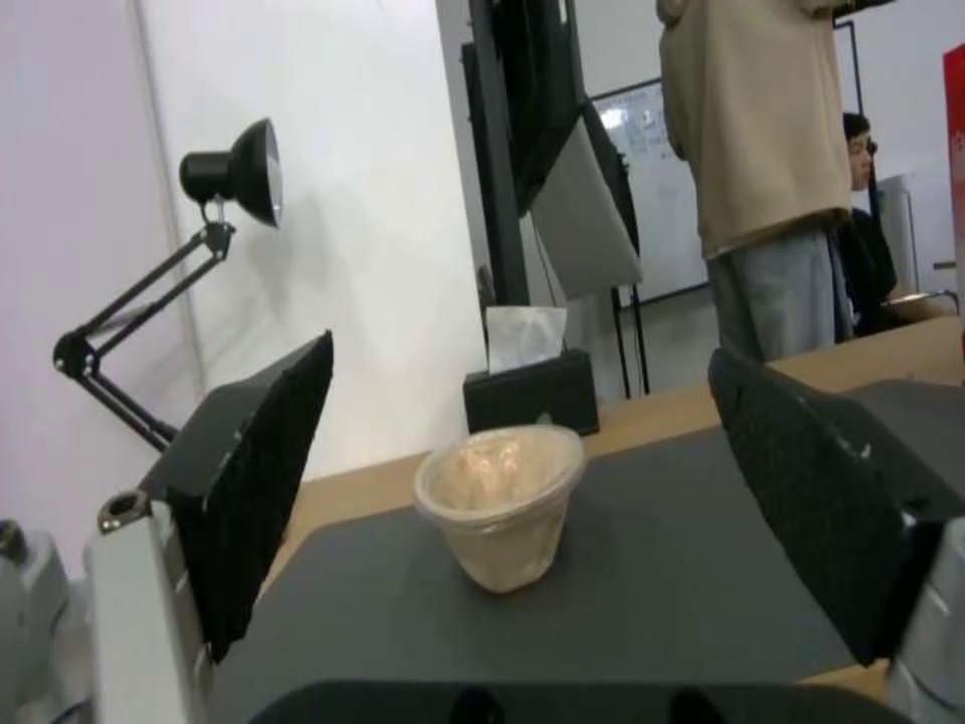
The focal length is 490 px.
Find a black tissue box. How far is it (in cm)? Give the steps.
Pixel: (551, 390)
Edges: (465, 408), (594, 390)
Size in the image = sqrt((594 - 465)^2 + (408 - 390)^2) = 130 px
Real size ≈ 19.5 cm
Distance from the camera = focal length * real size / size in the image = 490 * 19.5 / 130 = 73.5 cm
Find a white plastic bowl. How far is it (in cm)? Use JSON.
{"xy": [501, 521], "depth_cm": 33.9}
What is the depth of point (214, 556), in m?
0.08
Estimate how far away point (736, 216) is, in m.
1.27
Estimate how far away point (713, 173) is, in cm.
133.4
